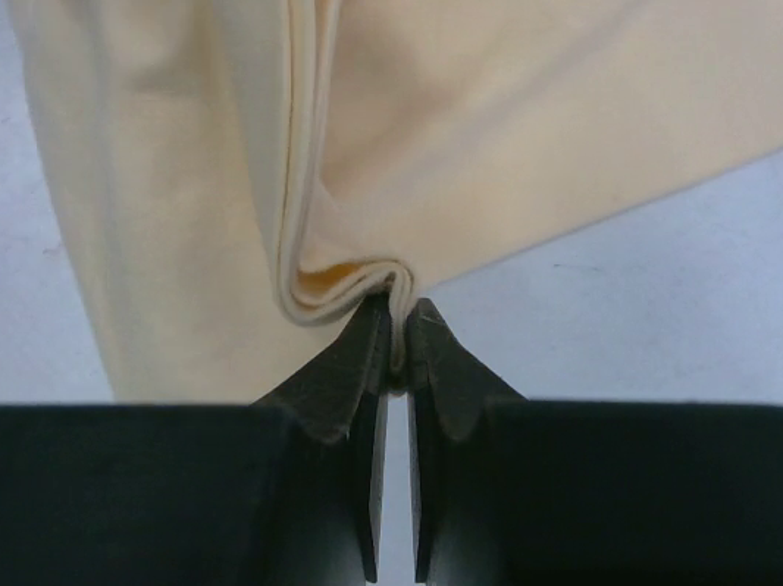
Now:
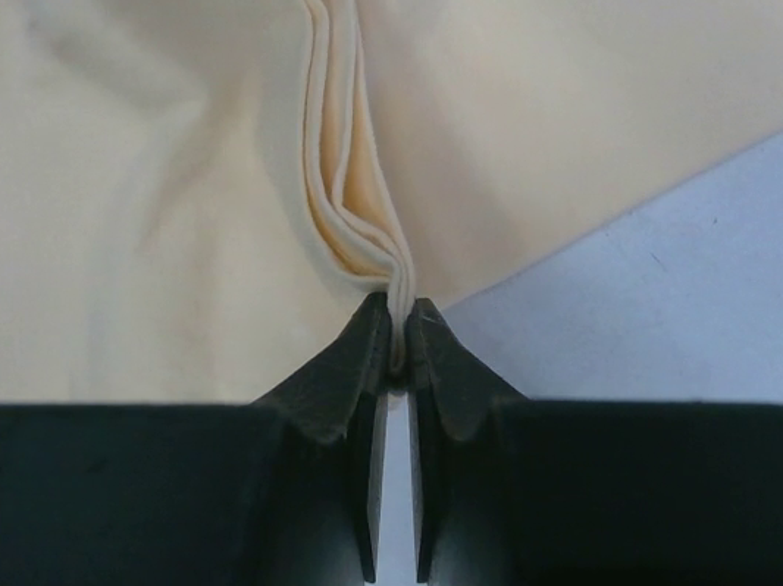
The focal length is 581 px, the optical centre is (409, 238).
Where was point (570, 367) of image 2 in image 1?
[735, 262]
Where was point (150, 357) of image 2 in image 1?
[421, 195]
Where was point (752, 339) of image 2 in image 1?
out of view
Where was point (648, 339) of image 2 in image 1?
out of view
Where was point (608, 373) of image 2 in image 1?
[761, 271]
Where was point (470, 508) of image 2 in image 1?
on the gripper
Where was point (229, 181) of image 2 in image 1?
[513, 62]
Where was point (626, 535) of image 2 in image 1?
on the gripper
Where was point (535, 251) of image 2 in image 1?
[726, 163]
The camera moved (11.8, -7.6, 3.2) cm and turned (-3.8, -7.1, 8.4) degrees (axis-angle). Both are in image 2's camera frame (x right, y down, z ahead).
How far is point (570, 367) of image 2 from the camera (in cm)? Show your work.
In image 1: (735, 262)
Lens distortion: small
With the camera's turn undone = (735, 262) rotated by (3.8, 7.1, -8.4) degrees = (835, 166)
Parallax in x = 835 - 570 = 265 px
Pixels from centre = 835 - 409 = 426 px
Depth = (focal length · move right - pixels from centre · move ahead) / parallax = (581 · 11.8 - 426 · 3.2) / 265 = (6855.8 - 1363.2) / 265 = 5492.6 / 265 = 20.7 cm
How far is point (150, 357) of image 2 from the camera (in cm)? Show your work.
In image 1: (421, 195)
Lens distortion: small
With the camera's turn undone = (421, 195) rotated by (3.8, 7.1, -8.4) degrees = (484, 149)
Parallax in x = 484 - 150 = 334 px
Pixels from centre = 484 - 409 = 75 px
Depth = (focal length · move right - pixels from centre · move ahead) / parallax = (581 · 11.8 - 75 · 3.2) / 334 = (6855.8 - 240) / 334 = 6615.8 / 334 = 19.8 cm
